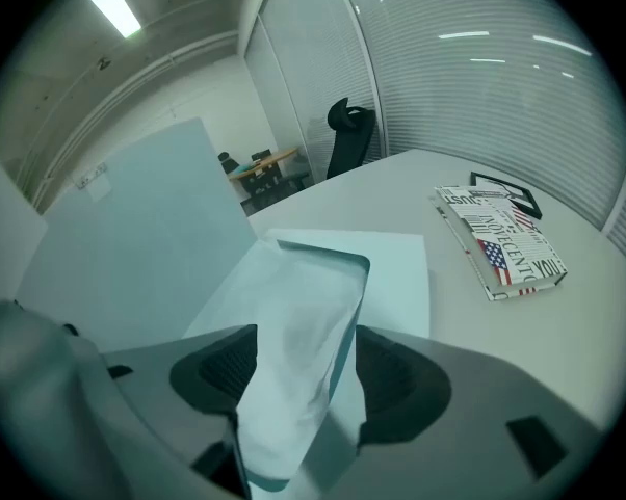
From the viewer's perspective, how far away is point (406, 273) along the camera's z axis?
0.472 ft

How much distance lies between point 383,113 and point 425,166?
0.494 metres

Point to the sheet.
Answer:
(295, 361)

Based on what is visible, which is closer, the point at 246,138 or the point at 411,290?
the point at 411,290

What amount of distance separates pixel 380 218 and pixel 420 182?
0.217 metres

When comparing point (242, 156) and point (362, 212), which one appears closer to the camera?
point (362, 212)

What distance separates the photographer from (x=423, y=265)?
0.144 m

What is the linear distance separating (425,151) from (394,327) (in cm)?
83.9

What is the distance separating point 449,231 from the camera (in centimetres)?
23.4

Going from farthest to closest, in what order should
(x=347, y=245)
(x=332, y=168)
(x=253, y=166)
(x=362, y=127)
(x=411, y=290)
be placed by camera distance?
1. (x=253, y=166)
2. (x=332, y=168)
3. (x=362, y=127)
4. (x=347, y=245)
5. (x=411, y=290)

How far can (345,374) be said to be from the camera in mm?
101

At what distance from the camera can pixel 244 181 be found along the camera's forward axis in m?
2.227

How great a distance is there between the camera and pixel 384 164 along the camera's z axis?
1.748 ft

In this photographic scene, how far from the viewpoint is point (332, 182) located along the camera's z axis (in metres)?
0.514

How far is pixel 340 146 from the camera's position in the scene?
2.925 feet

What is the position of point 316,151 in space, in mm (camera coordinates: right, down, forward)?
(45, -1007, 1453)

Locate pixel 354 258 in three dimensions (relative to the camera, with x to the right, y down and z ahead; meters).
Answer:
(0.050, 0.010, 0.188)

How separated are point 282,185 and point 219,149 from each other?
126.8 centimetres
